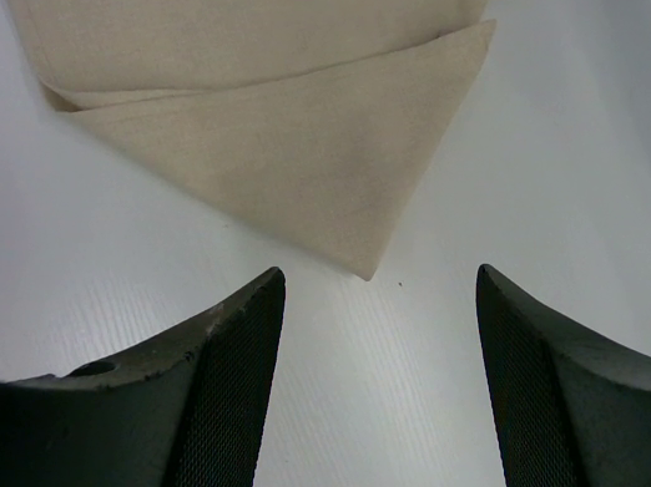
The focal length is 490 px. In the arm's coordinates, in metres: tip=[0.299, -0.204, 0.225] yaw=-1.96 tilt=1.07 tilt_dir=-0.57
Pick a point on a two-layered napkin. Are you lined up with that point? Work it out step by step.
Two-layered napkin: pixel (287, 74)
Where the gripper would land if lowered straight down: (285, 283)
Offset right in the image ~ -0.004 m
Offset up in the image ~ 0.154 m
Image right, in the arm's axes = (cos(yaw), sin(yaw)) = (cos(-1.96), sin(-1.96)) = (-0.379, -0.925)
Image up, in the arm's axes = (-sin(yaw), cos(yaw)) = (0.925, -0.379)
Move = offset right * image right + offset up * image up = -0.004 * (-0.379, -0.925) + 0.154 * (0.925, -0.379) = (0.144, -0.055) m
Goal = tip + move = (0.299, -0.204) + (0.144, -0.055) = (0.443, -0.259) m
Length of the move = sqrt(0.144**2 + (-0.055)**2) = 0.154 m
Lined up (within 0.02 m)? 0.154 >= 0.02, so no
